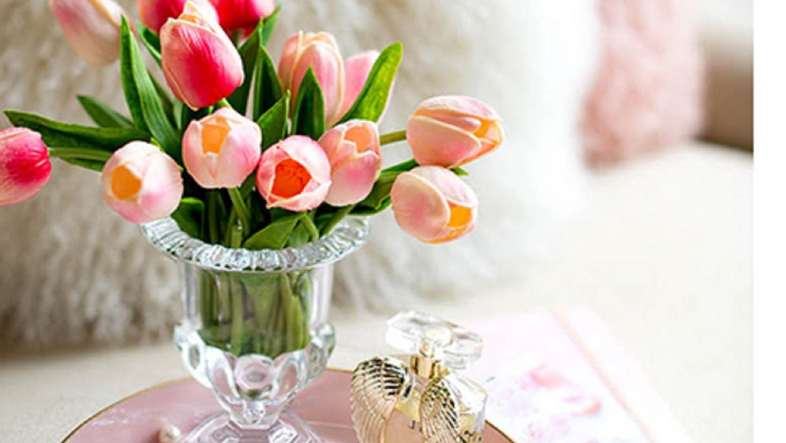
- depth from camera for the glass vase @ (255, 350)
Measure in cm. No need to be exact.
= 100
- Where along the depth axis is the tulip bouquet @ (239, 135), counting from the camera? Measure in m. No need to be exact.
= 0.90
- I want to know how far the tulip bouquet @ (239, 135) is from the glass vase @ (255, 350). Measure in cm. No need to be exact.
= 15
